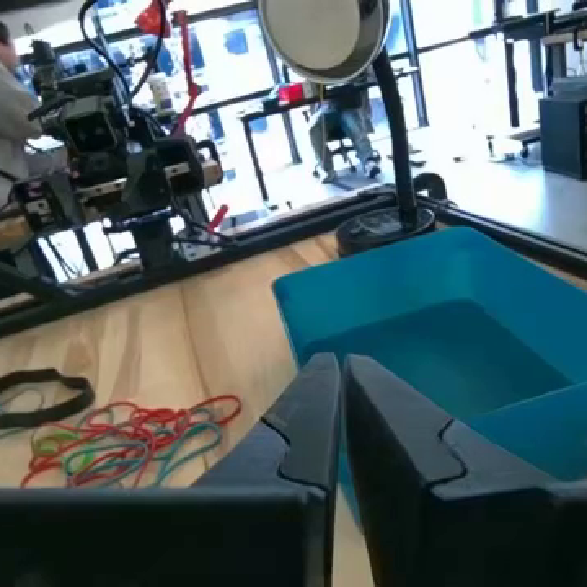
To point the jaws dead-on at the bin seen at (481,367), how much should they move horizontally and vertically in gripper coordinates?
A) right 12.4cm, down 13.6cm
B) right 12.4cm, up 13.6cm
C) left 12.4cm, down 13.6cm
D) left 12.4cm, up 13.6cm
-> A)
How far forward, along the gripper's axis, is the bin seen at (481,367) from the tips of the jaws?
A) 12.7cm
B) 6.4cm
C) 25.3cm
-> C)
